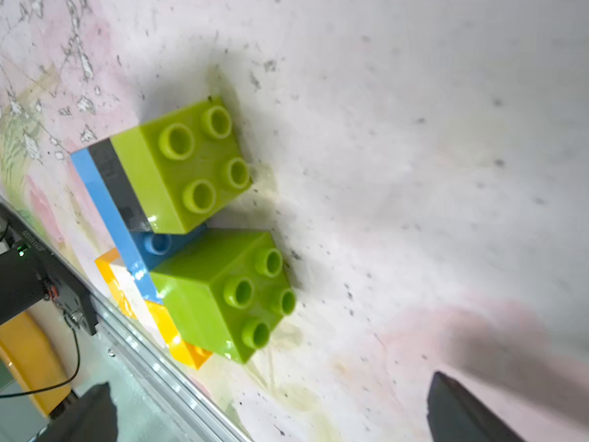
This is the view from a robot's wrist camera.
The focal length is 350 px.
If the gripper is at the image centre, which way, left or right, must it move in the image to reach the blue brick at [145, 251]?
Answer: Left.
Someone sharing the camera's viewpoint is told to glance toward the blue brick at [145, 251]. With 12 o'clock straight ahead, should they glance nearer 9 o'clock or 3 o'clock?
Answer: 9 o'clock.
